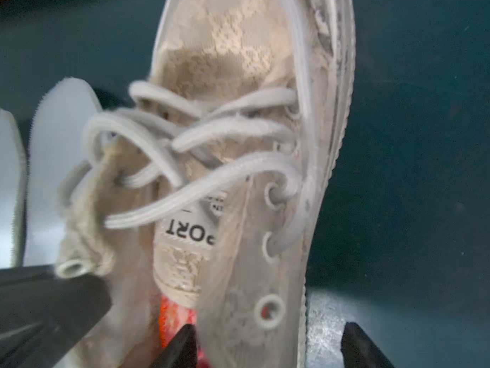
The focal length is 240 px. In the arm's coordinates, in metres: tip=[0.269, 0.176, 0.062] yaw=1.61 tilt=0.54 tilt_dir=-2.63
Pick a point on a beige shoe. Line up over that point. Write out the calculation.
Beige shoe: pixel (195, 210)
Going straight down, the gripper lands at: (285, 294)
Gap right in the image: about -0.021 m
Gap up in the image: about 0.048 m
Image right, in the arm's axes = (cos(yaw), sin(yaw)) = (cos(1.61), sin(1.61)) = (-0.039, 0.999)
Image up, in the arm's axes = (-sin(yaw), cos(yaw)) = (-0.999, -0.039)
Move = gap right * image right + gap up * image up = -0.021 * (-0.039, 0.999) + 0.048 * (-0.999, -0.039) = (-0.047, -0.023) m
Target = tip + move = (0.269, 0.176) + (-0.047, -0.023) = (0.222, 0.153) m
Distance to move = sqrt((-0.047)^2 + (-0.023)^2) = 0.052 m
Lined up before the move (within 0.02 m)? 0.052 >= 0.02, so no
